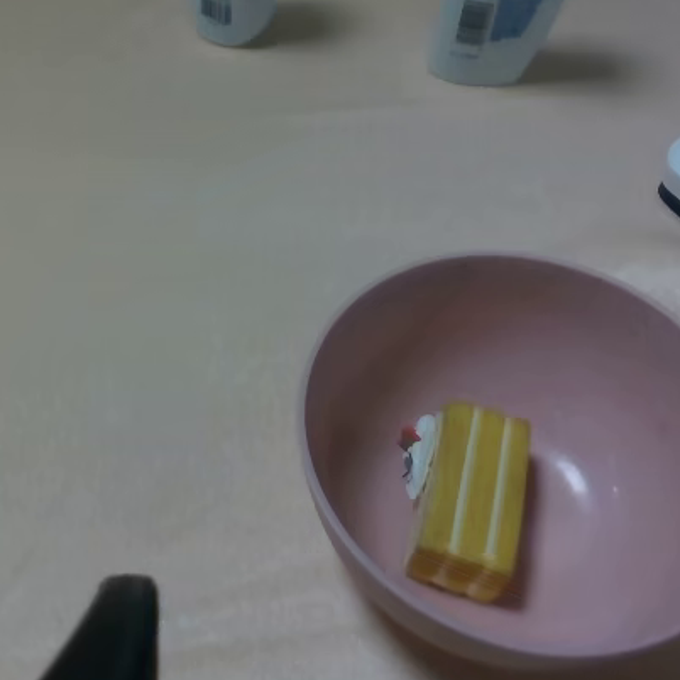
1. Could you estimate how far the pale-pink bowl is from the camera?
About 38.7 centimetres.
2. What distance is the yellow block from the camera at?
The depth is 37.4 centimetres.
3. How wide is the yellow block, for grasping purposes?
Around 4.1 centimetres across.
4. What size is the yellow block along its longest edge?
7.1 centimetres, roughly.
